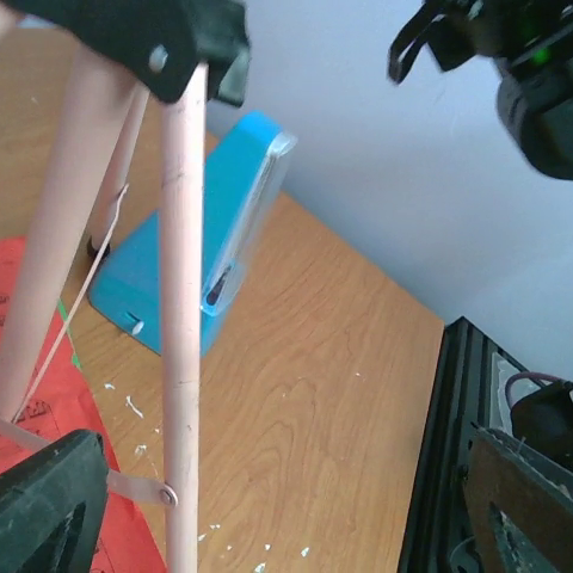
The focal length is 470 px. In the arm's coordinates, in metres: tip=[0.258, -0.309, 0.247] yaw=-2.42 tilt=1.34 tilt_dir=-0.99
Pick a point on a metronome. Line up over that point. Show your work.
Metronome: pixel (247, 167)
Spot straight below the gripper: below the picture
Gap right in the picture ≈ 0.004 m
Gap up in the picture ≈ 0.230 m
Picture right, in the arm's axes = (cos(yaw), sin(yaw)) = (cos(-2.42), sin(-2.42)) = (-0.751, -0.661)
Picture up, in the arm's axes = (-sin(yaw), cos(yaw)) = (0.661, -0.751)
Move = gap right · picture right + gap up · picture up = 0.004 · (-0.751, -0.661) + 0.230 · (0.661, -0.751) = (0.149, -0.175) m
Target = tip + move = (0.258, -0.309) + (0.149, -0.175) = (0.407, -0.484) m
Distance to move = √(0.149² + (-0.175)²) = 0.230 m
Lined up before moving (within 0.02 m)? 0.230 ≥ 0.02, so no
